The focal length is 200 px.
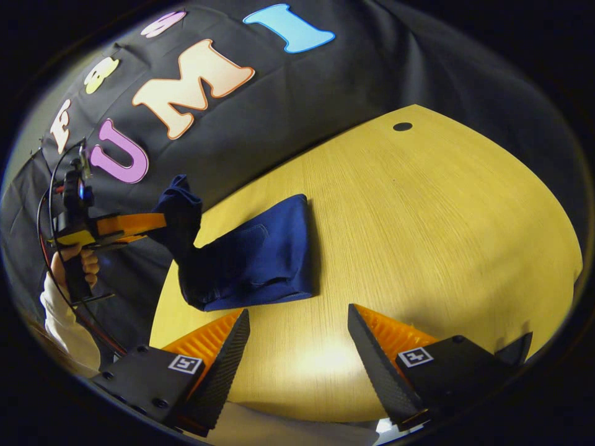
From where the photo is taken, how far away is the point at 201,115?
484 mm

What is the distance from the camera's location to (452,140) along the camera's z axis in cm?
28.7

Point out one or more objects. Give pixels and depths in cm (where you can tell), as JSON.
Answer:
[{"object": "jeans", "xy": [258, 260], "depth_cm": 34.5}, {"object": "white sleeve", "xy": [61, 319]}]

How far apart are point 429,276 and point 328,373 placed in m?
0.191

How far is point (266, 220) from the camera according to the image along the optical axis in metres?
0.427

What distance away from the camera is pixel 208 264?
0.460 metres

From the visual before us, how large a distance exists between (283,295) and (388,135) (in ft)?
1.562

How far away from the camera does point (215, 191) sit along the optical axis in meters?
0.728

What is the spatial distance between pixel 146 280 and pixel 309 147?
1226 mm

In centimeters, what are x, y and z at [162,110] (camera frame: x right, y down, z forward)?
(-44.1, -42.5, 43.6)

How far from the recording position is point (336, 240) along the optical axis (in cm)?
32.4

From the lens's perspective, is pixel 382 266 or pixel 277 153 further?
pixel 277 153

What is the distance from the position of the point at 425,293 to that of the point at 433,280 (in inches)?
0.81

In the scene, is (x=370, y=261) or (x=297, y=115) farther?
(x=297, y=115)

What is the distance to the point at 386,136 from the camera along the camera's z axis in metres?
0.425

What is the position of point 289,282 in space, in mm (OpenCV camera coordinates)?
(-13, 102, 289)

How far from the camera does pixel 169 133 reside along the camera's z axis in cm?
50.6

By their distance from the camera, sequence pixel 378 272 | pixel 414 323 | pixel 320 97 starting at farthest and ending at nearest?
pixel 320 97 > pixel 378 272 > pixel 414 323
